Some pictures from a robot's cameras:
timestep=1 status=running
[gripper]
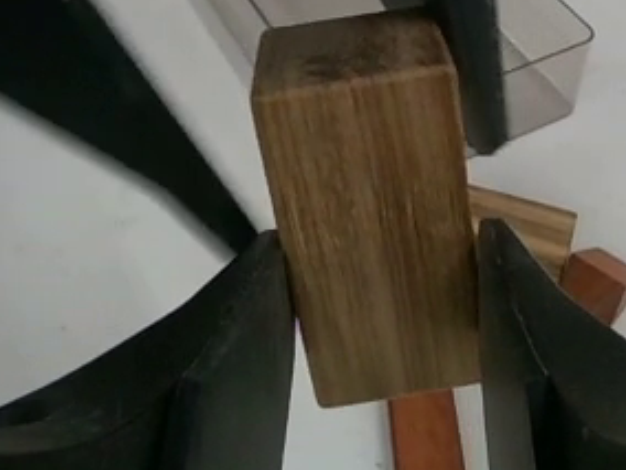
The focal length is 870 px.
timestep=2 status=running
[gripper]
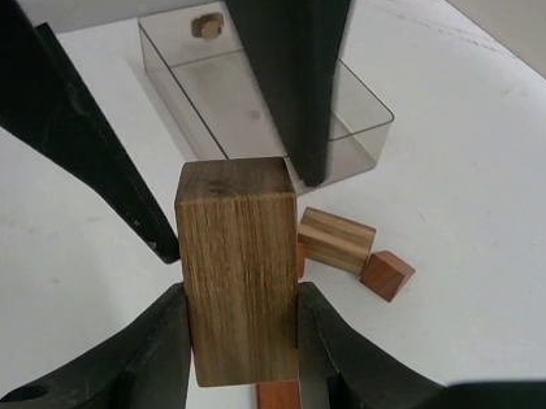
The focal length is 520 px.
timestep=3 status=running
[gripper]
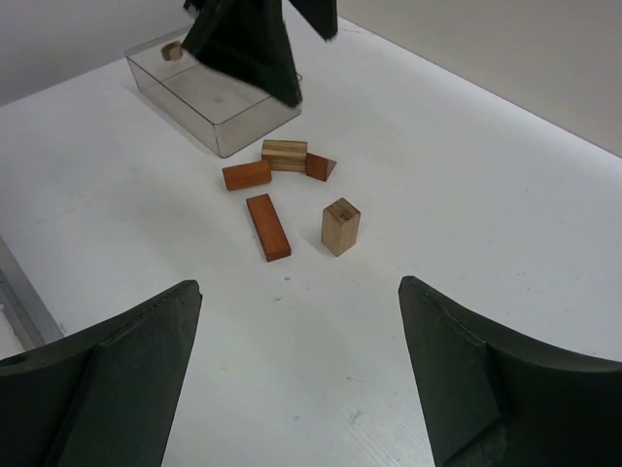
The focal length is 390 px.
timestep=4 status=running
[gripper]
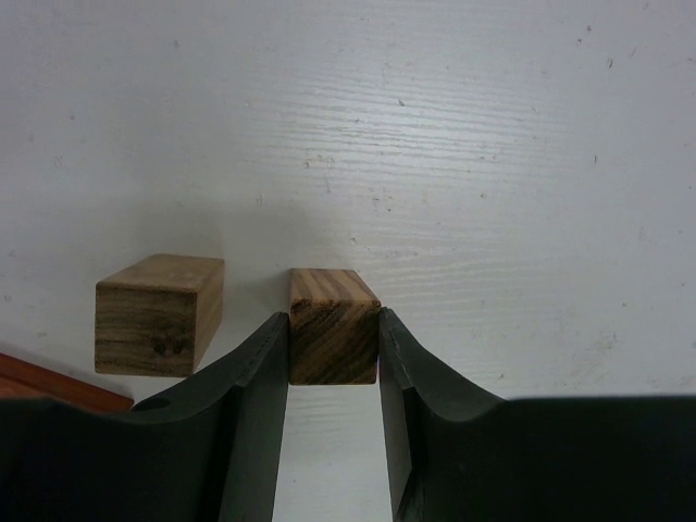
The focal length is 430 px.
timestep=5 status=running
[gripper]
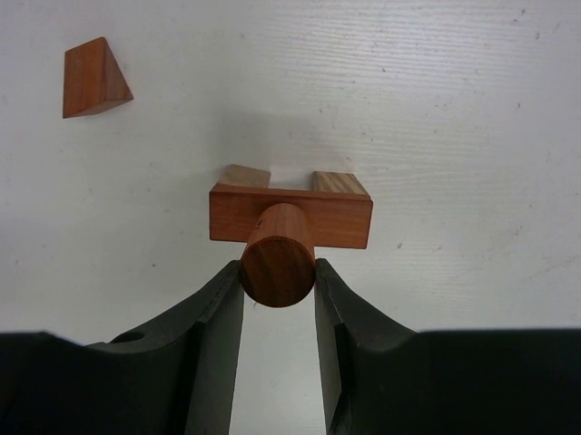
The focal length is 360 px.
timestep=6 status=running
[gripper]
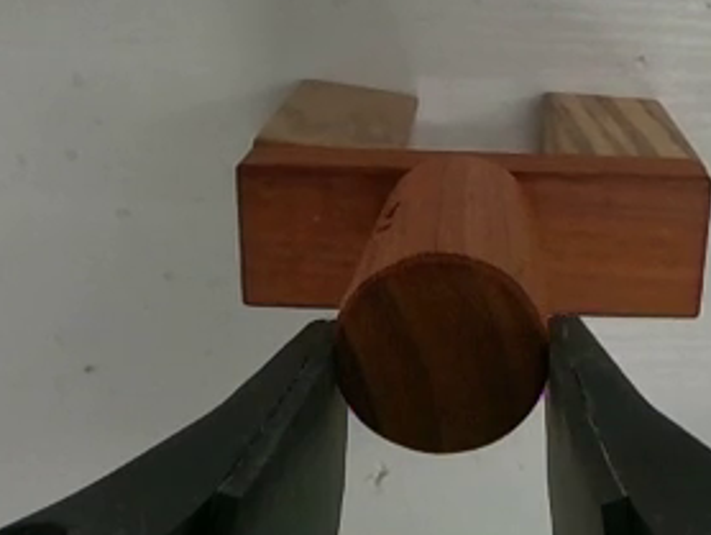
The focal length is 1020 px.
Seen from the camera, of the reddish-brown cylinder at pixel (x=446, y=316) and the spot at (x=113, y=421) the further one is the spot at (x=113, y=421).
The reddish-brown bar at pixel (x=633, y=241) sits 188 millimeters from the camera.
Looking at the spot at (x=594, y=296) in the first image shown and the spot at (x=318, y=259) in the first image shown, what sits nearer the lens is the spot at (x=318, y=259) in the first image shown.
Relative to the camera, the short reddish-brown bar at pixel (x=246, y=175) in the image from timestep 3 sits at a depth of 486 millimeters.
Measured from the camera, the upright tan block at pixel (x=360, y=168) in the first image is 133 millimeters away.
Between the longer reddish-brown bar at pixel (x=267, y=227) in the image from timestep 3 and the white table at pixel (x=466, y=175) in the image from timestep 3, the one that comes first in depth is the longer reddish-brown bar.
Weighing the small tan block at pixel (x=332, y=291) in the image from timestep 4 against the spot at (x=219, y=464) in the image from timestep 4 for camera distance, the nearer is the spot at (x=219, y=464) in the image from timestep 4.
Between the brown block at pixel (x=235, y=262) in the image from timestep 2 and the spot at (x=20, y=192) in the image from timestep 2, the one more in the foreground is the brown block at pixel (x=235, y=262) in the image from timestep 2.
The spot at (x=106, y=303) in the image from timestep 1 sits 442 millimeters from the camera.
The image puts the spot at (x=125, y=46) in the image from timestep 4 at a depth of 169 millimeters.
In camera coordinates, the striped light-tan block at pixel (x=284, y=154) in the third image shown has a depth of 500 millimeters.
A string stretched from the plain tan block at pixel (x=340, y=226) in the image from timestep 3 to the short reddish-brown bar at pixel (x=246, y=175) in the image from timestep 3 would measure 157 millimeters.
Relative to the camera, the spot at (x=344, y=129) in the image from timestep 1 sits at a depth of 130 millimeters.
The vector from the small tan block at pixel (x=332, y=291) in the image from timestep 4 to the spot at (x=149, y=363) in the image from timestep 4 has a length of 63 millimeters.
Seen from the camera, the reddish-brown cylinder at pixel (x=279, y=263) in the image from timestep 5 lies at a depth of 135 millimeters.
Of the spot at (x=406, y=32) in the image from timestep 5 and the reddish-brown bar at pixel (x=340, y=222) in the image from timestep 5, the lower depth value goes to the reddish-brown bar at pixel (x=340, y=222) in the image from timestep 5.
